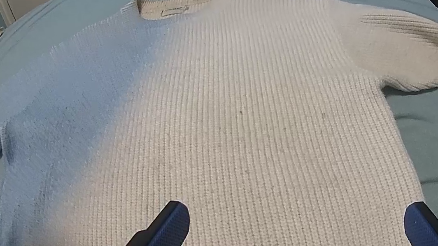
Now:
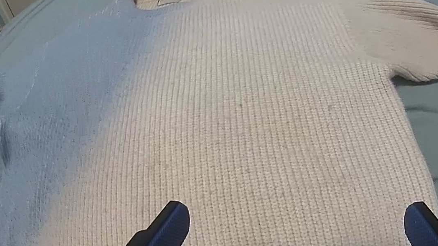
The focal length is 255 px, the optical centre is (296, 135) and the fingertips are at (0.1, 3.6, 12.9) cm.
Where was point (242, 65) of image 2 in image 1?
[243, 75]
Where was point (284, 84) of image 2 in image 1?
[281, 94]
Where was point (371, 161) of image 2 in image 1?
[361, 165]
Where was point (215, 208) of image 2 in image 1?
[216, 205]
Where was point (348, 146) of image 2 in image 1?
[341, 151]
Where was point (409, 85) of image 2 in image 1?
[399, 95]
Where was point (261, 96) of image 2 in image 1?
[260, 104]
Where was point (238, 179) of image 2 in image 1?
[238, 179]
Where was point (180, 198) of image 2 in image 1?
[183, 196]
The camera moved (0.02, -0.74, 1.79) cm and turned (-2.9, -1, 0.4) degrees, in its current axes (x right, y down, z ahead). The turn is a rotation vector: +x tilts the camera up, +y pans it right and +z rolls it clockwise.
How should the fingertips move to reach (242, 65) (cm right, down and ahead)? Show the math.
Same point in image 1: (243, 75)
Lens distortion: small
Corrected for the turn = (243, 75) rotated by (2.9, 1, -0.4) degrees = (246, 62)
Disparity in x = 246 - 242 = 4 px, too small to triangulate
Estimated depth ≈ 26.3 cm
Right of the camera ≈ -5.8 cm
Down from the camera ≈ -7.5 cm
Offset = (right, down, depth) - fingertips = (-5.8, -7.5, 26.3) - (0.1, 3.6, 12.9) = (-5.9, -11.1, 13.4) cm
Would closing now pinch that exact spot? no
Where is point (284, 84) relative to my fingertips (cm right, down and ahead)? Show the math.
Same point in image 1: (281, 94)
Lens distortion: small
Corrected for the turn = (281, 94) rotated by (2.9, 1, -0.4) degrees = (285, 81)
Disparity in y = 81 - 84 = -3 px, too small to triangulate
Estimated depth ≈ 25.5 cm
Right of the camera = (x - centre x) · depth / focal length = (284 - 296) · 25.5 / 255 = -1.2 cm
Down from the camera = (y - centre y) · depth / focal length = (84 - 135) · 25.5 / 255 = -5.1 cm
Offset = (right, down, depth) - fingertips = (-1.2, -5.1, 25.5) - (0.1, 3.6, 12.9) = (-1.3, -8.7, 12.6) cm
Would closing now pinch that exact spot? no
